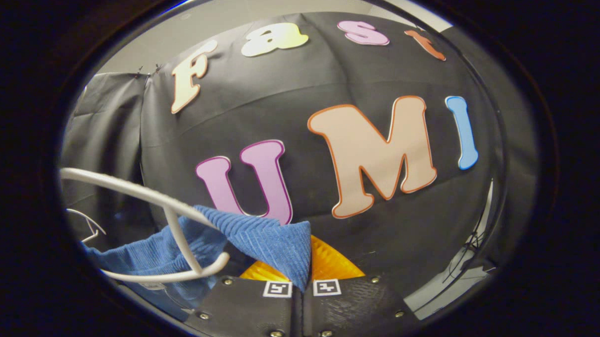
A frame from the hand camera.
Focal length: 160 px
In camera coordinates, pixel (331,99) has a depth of 36 cm.
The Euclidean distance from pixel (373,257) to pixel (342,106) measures 51 cm.
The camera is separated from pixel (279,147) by 38 cm.
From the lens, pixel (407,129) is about 34 cm away.
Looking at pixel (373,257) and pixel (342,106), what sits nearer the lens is pixel (342,106).
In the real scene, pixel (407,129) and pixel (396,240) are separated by 38 cm, point to point.
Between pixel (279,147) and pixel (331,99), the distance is 19 cm.
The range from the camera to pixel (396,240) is 38 cm.
